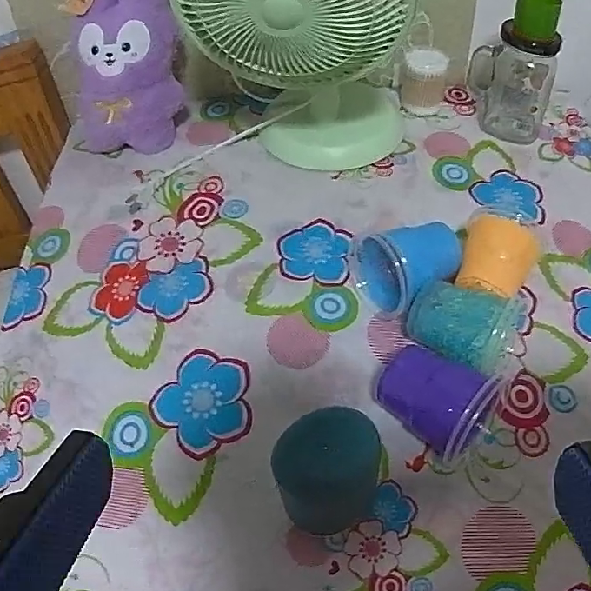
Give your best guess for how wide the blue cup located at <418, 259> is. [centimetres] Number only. 5.8
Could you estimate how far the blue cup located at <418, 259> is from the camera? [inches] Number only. 16.9
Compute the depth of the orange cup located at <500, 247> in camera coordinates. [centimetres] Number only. 43.6
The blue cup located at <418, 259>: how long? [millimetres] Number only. 100
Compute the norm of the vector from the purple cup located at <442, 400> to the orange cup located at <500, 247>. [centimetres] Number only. 15.4
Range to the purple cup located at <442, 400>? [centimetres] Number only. 35.1
